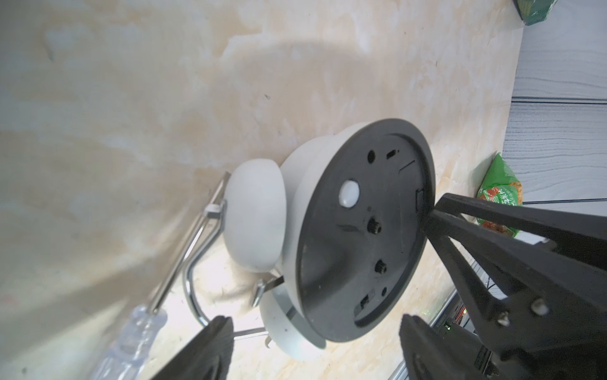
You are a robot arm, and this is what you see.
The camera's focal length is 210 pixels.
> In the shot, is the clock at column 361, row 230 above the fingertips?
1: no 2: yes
2
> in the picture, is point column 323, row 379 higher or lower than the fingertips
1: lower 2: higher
1
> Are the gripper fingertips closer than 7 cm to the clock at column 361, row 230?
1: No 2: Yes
2
